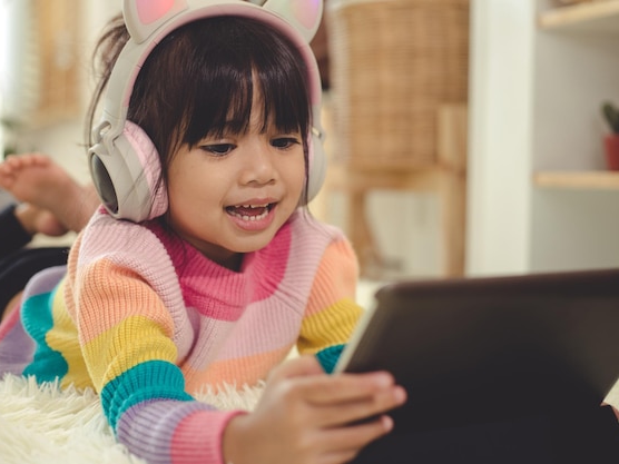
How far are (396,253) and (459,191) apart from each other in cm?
82

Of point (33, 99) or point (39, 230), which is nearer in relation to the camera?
point (39, 230)

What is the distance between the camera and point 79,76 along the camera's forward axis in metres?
4.44

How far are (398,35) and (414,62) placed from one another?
0.08m

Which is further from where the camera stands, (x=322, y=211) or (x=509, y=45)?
(x=322, y=211)

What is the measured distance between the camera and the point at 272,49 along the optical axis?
778 mm

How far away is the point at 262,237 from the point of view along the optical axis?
2.63ft

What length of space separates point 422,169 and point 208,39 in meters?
1.34

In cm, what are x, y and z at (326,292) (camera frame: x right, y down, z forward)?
(2, 7, 91)

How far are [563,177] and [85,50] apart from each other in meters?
0.90

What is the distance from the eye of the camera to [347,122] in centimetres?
204

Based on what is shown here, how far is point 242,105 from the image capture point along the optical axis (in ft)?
2.44

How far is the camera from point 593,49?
66.7 inches

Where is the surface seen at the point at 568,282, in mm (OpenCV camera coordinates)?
(163, 32, 523)

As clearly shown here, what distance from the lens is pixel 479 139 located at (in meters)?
1.86

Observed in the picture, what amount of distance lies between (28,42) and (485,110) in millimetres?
4165

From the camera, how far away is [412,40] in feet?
6.34

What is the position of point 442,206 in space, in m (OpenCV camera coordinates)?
(0.32, -0.06, 2.00)

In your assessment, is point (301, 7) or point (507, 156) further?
point (507, 156)

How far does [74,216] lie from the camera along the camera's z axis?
119cm

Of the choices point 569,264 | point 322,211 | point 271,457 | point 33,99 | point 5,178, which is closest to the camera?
point 271,457

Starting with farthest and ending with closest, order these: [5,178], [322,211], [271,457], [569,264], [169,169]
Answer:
[322,211], [569,264], [5,178], [169,169], [271,457]

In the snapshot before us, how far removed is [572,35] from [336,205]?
4.69 ft
